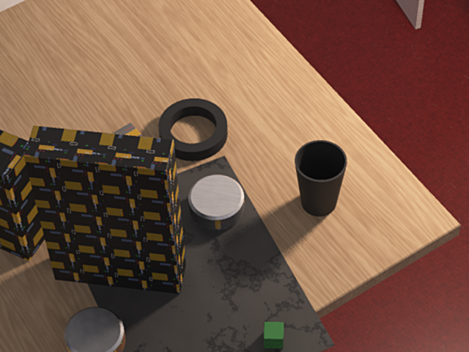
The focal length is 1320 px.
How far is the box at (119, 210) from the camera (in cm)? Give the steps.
Physical size ~ 20.1 cm
Edges: (36, 202), (180, 217)
Apparent size = sqrt((180 - 36)**2 + (217 - 202)**2) = 145 px
Depth = focal length * physical size / apparent size = 1320 * 20.1 / 145 = 183.0 cm
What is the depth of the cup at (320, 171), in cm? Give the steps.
Physical size ~ 12.0 cm
Edges: (320, 140), (320, 215)
Apparent size = 215 - 140 = 75 px
Depth = focal length * physical size / apparent size = 1320 * 12.0 / 75 = 211.2 cm
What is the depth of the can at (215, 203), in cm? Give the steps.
Physical size ~ 8.8 cm
Edges: (214, 174), (217, 229)
Apparent size = sqrt((217 - 214)**2 + (229 - 174)**2) = 55 px
Depth = focal length * physical size / apparent size = 1320 * 8.8 / 55 = 211.2 cm
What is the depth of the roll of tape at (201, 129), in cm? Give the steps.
Physical size ~ 10.9 cm
Edges: (159, 129), (227, 129)
Apparent size = 227 - 159 = 68 px
Depth = focal length * physical size / apparent size = 1320 * 10.9 / 68 = 211.6 cm
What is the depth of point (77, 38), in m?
2.25
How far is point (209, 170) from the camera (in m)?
2.08
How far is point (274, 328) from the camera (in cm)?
187.3
